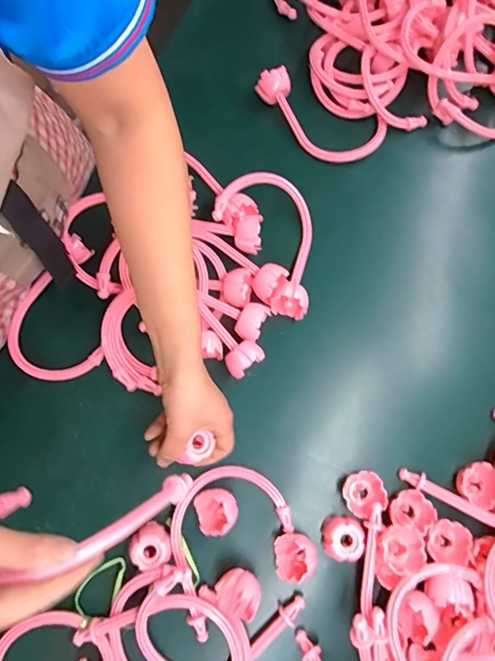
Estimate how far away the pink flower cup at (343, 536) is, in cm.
51.5
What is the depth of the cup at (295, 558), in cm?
51.4
